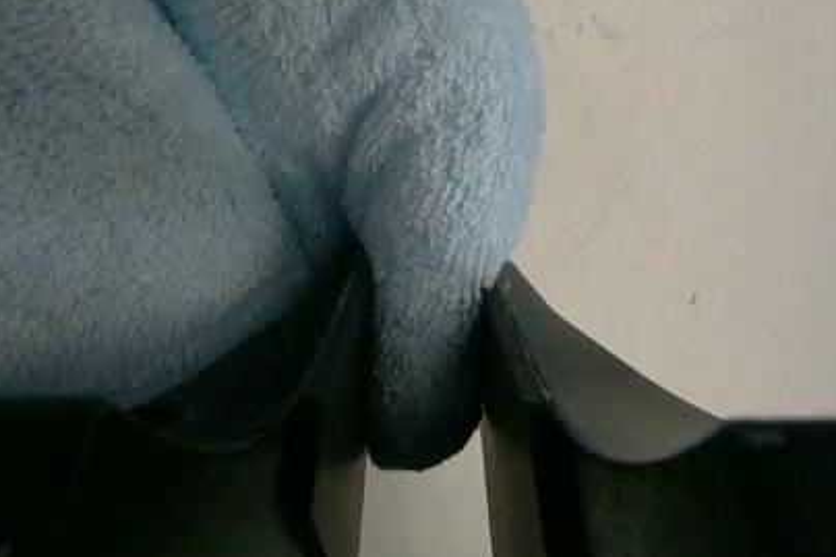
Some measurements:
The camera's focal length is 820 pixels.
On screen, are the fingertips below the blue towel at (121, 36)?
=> yes
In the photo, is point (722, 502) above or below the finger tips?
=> below
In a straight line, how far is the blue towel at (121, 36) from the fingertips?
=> 6.7 centimeters
